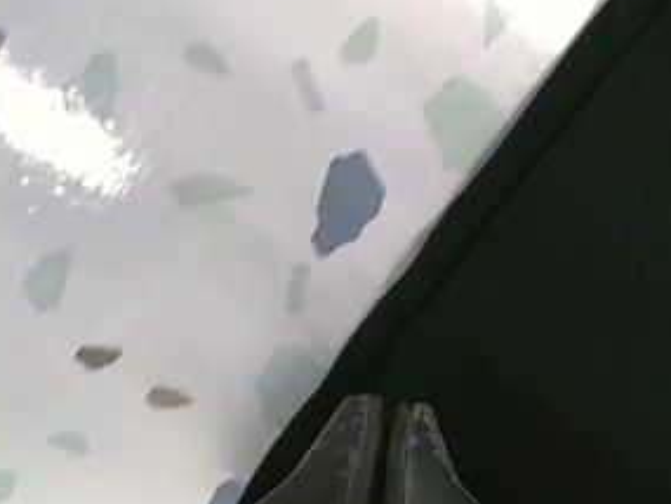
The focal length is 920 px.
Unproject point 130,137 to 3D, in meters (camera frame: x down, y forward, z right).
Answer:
(-0.022, 0.180, -0.038)

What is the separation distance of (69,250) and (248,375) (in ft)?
0.14

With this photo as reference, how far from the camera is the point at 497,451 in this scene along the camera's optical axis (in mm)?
198

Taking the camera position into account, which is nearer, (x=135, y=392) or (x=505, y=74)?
(x=505, y=74)

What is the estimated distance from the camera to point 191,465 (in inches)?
7.92

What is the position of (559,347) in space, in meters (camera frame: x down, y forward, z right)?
(0.020, 0.191, 0.048)

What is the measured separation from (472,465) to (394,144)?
73 millimetres

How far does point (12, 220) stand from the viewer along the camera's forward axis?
185 millimetres

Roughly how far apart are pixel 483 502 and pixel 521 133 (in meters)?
0.08

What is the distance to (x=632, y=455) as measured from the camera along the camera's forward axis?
7.79 inches

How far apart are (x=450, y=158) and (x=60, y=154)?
7.5cm

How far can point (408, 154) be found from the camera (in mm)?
181

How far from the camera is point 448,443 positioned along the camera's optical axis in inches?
7.79

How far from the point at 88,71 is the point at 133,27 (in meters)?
0.01

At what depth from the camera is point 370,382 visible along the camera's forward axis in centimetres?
19.4

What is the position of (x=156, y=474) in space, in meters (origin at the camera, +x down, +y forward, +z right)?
(0.048, 0.202, -0.038)

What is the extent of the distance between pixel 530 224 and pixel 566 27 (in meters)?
0.04

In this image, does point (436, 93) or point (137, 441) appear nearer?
point (436, 93)

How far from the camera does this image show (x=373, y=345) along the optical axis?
192 millimetres

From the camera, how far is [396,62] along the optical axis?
0.18m
